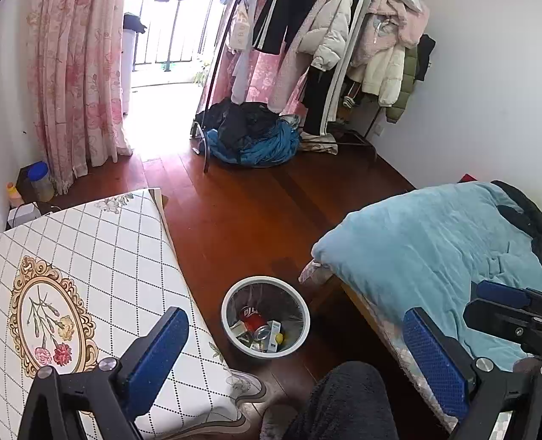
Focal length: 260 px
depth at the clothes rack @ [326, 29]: 0.975 metres
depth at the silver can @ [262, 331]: 0.715 metres
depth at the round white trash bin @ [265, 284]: 0.744 metres
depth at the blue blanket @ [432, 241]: 0.590 metres
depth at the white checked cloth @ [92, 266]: 0.453 metres
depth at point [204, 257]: 1.050 metres
